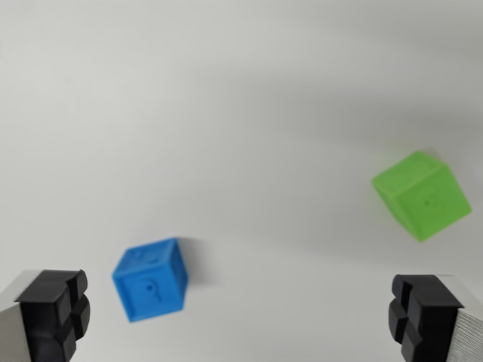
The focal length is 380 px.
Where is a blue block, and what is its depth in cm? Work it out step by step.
Pixel: (149, 277)
Edges: (142, 246), (159, 314)
Apparent size = √((159 - 142)² + (314 - 246)²) = 70 px
Real size ≈ 7.1 cm
Depth = focal length · real size / apparent size = 380 · 7.1 / 70 = 38.5 cm
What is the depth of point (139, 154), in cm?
37.5
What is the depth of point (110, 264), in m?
0.41
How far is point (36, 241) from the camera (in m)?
0.40
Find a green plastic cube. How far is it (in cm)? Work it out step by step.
Pixel: (419, 190)
Edges: (401, 161), (443, 228)
Apparent size = √((443 - 401)² + (228 - 161)²) = 79 px
Real size ≈ 7.3 cm
Depth = focal length · real size / apparent size = 380 · 7.3 / 79 = 35.1 cm
